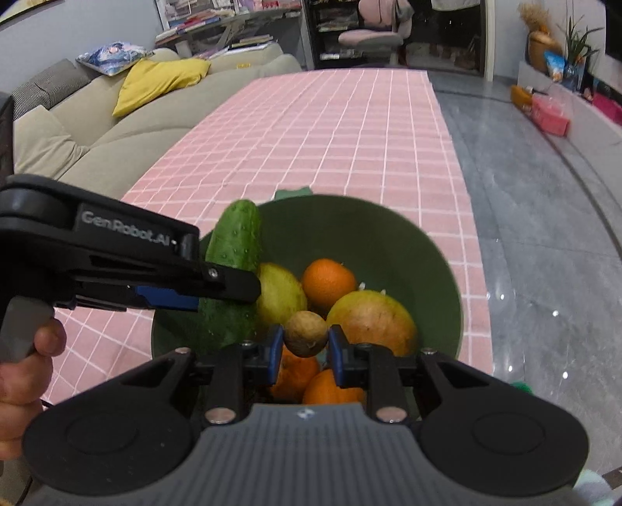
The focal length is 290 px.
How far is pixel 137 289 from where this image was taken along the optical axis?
151mm

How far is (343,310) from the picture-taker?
0.186 meters

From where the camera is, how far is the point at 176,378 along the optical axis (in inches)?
2.84

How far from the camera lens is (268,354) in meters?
0.102

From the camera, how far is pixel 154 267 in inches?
3.57

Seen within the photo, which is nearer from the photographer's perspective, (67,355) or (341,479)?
(341,479)

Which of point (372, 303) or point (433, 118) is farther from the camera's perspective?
point (433, 118)

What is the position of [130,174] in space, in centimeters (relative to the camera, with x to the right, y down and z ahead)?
(-40.4, -20.3, 55.7)

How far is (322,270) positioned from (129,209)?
0.164 m

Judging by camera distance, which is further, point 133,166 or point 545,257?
point 545,257

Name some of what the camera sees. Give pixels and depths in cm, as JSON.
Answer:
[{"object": "deep green plastic bowl", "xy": [388, 241], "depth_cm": 21.3}, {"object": "small round brown longan", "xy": [306, 332], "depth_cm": 13.9}]

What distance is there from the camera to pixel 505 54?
1.627 meters

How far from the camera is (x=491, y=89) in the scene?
1724mm

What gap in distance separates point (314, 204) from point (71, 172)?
90.3 centimetres

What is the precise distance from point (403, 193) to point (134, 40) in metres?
1.943

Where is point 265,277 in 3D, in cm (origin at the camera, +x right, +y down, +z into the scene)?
(-3.1, 1.0, 21.1)

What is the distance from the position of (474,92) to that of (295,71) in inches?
55.68

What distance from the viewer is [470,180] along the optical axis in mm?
988
